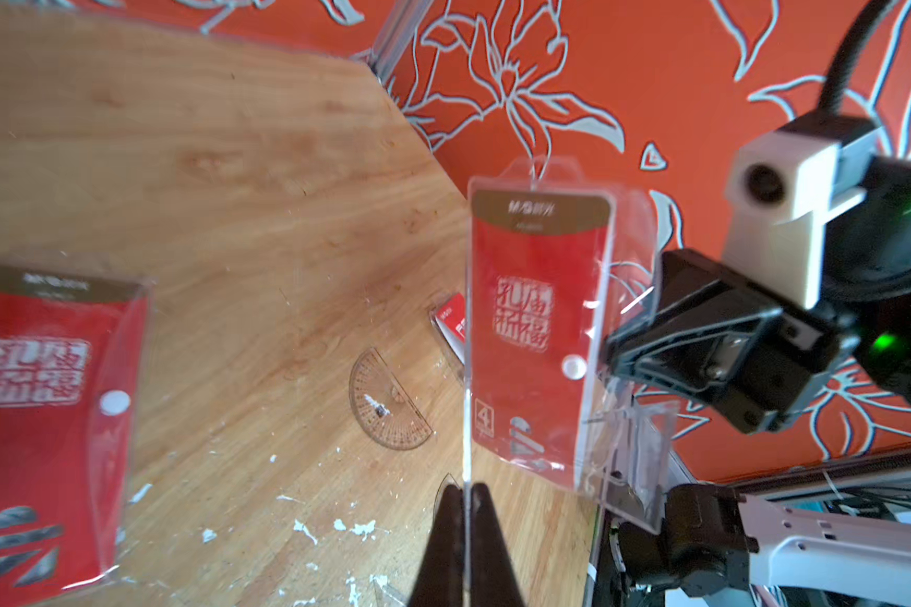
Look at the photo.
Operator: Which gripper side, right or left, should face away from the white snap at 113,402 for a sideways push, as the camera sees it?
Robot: right
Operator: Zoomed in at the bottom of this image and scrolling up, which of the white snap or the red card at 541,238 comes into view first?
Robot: the white snap
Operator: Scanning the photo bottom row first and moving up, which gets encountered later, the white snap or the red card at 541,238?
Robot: the red card
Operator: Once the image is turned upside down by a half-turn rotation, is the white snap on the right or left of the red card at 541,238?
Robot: right
